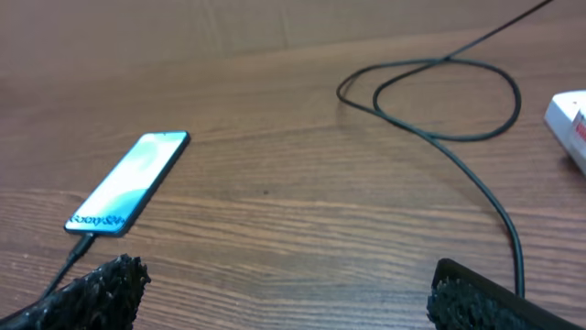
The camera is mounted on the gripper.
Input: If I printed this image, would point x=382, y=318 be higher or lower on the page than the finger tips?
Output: Point x=382, y=318 is lower in the image.
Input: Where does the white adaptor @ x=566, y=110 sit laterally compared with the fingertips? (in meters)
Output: For the fingers to line up with the white adaptor @ x=566, y=110, the hand should shift 0.238 meters to the right.
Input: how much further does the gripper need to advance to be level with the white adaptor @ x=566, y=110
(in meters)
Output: The along-axis distance from the fingertips to the white adaptor @ x=566, y=110 works out to 0.182 meters.
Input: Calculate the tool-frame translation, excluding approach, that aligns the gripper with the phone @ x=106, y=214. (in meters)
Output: The in-plane displacement from the gripper axis to the phone @ x=106, y=214 amounts to 0.187 meters to the left and 0.100 meters down.
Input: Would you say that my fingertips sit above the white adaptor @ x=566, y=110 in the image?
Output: No.
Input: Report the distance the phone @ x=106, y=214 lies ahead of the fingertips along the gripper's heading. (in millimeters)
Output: The forward offset of the phone @ x=106, y=214 from the gripper's fingertips along the gripper's pointing direction is 177 millimeters.
